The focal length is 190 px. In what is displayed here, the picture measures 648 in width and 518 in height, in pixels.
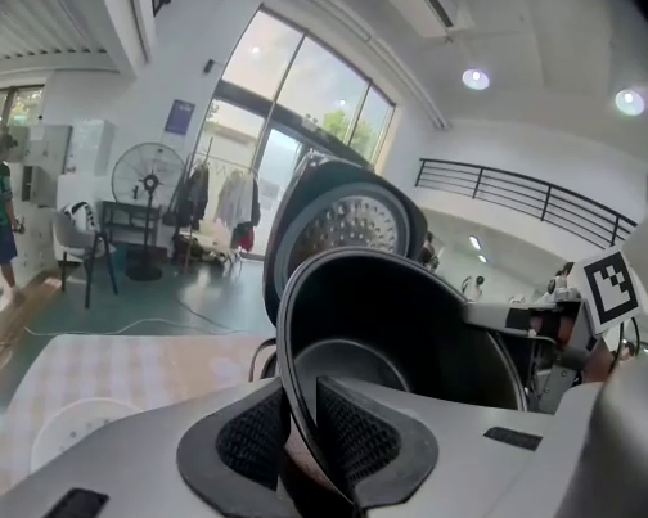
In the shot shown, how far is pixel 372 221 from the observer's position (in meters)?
0.284

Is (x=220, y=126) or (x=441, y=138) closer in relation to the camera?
(x=220, y=126)

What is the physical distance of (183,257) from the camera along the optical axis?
90.74 inches

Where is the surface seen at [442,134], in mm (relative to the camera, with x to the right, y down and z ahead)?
(3070, -3229, 4317)

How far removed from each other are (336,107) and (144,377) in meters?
4.427

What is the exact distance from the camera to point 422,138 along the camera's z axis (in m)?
4.455

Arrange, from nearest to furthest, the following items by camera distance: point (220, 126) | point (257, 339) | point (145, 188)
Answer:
point (257, 339) < point (145, 188) < point (220, 126)

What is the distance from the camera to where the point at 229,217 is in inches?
99.37

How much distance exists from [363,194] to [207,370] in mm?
465

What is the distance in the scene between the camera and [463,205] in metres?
3.914

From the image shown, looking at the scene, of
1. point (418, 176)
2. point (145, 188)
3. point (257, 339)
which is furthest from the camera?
point (418, 176)

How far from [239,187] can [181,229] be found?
3.264 feet

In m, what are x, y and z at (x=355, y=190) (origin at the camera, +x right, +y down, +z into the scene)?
(0.040, -0.085, 0.242)

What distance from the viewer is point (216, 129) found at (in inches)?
92.46

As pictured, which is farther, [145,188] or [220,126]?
[220,126]

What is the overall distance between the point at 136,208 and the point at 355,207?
2763 millimetres

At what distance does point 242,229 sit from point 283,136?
1727 mm

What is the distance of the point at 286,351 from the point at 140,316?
1.828m

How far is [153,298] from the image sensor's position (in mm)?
1398

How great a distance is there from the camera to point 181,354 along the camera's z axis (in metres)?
0.352

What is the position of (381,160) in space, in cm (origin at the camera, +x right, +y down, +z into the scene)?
(128.5, -220.2, 414.7)

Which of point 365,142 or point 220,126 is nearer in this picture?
point 220,126

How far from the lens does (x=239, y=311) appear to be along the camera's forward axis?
187.7cm
